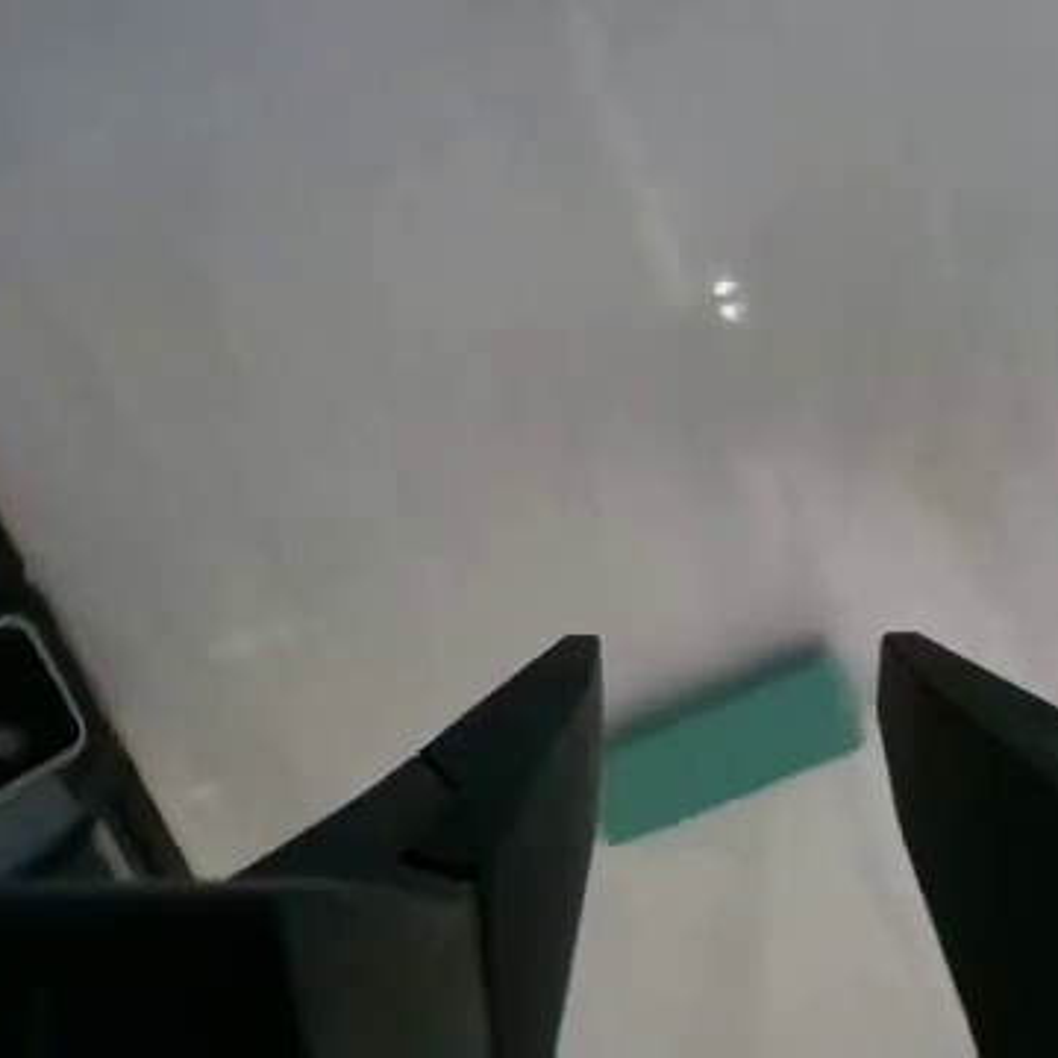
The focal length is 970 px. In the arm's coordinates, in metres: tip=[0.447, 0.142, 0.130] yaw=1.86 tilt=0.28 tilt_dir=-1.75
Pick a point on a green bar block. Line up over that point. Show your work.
Green bar block: at (733, 745)
Going straight down, the gripper lands at: (856, 479)
Offset right in the image: about -0.026 m
Offset up in the image: about -0.067 m
Image right, in the arm's axes = (cos(yaw), sin(yaw)) = (cos(1.86), sin(1.86)) = (-0.285, 0.958)
Image up, in the arm's axes = (-sin(yaw), cos(yaw)) = (-0.958, -0.285)
Move = offset right * image right + offset up * image up = -0.026 * (-0.285, 0.958) + (-0.067) * (-0.958, -0.285) = (0.072, -0.006) m
New position = tip + move = (0.447, 0.142) + (0.072, -0.006) = (0.519, 0.136) m
Length of the move = sqrt(0.072^2 + (-0.006)^2) = 0.072 m
Lined up already (within 0.02 m)? 0.072 >= 0.02, so no
